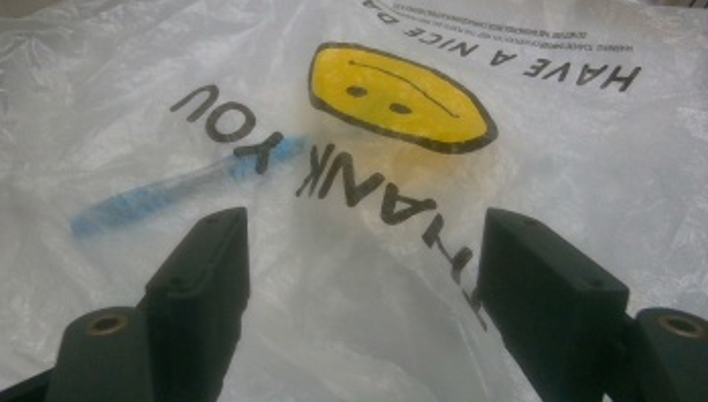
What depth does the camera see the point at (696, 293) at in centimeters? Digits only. 21.0
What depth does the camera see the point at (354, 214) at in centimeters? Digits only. 22.2
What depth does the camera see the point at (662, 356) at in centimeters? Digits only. 6.1
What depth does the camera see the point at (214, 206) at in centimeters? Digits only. 22.2
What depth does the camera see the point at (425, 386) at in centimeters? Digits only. 16.9
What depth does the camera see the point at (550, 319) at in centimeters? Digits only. 7.8
